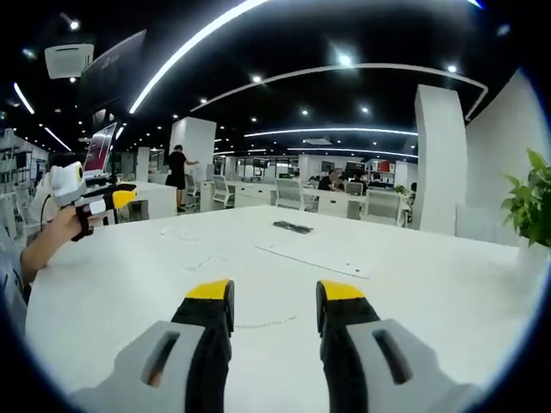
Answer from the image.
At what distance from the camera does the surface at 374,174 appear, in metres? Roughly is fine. The camera is 4.54 m from the surface at 374,174.
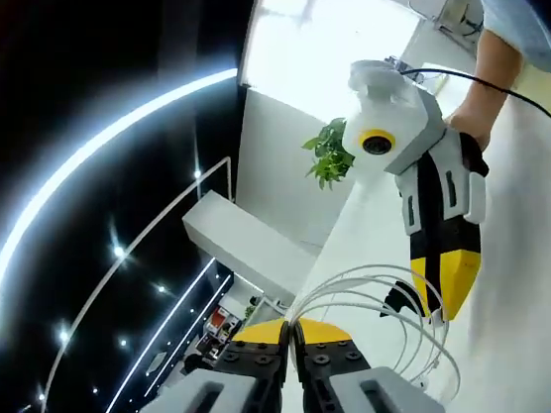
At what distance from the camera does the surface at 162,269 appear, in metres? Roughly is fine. The camera is 3.38 m from the surface at 162,269.
